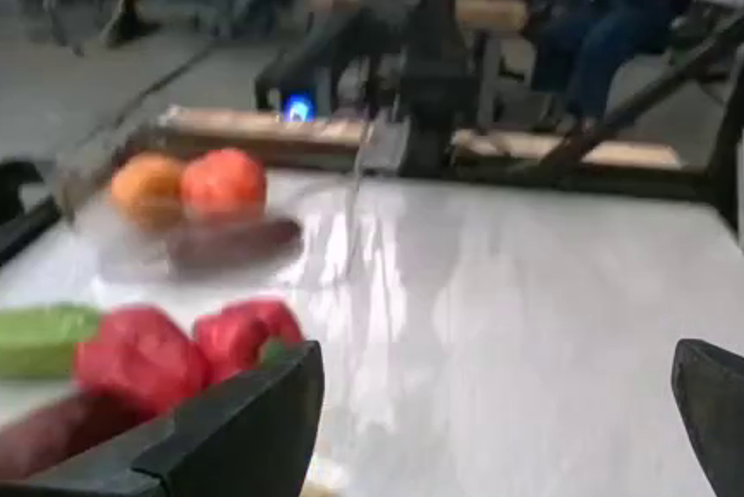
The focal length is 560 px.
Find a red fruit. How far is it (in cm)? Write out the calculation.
Location: (225, 174)
Endpoints: (181, 182), (265, 182)
Size in the image = 265 - 181 = 84 px
True size ≈ 7.8 cm
Distance = focal length * true size / size in the image = 560 * 7.8 / 84 = 52.0 cm
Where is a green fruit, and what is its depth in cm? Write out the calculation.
Location: (4, 343)
Endpoints: (18, 308), (18, 377)
Size in the image = 377 - 308 = 69 px
True size ≈ 4.8 cm
Distance = focal length * true size / size in the image = 560 * 4.8 / 69 = 39.0 cm
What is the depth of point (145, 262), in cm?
51.1
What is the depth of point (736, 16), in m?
0.584
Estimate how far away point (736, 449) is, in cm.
8.7
